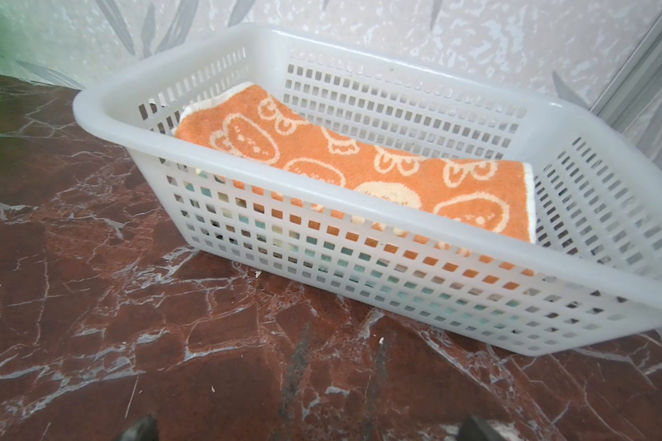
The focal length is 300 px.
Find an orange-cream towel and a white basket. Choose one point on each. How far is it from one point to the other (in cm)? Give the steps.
Orange-cream towel: pixel (481, 193), depth ≈ 22.8 cm
White basket: pixel (630, 241), depth ≈ 19.5 cm
Difference across the image ≈ 8.5 cm
Depth difference = 22.8 - 19.5 = 3.3 cm
Total distance = √(difference across the image² + depth difference²) = √(8.5² + 3.3²) = 9.1 cm
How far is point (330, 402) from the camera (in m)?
0.180
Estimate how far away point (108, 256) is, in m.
0.225
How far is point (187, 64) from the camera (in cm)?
24.0
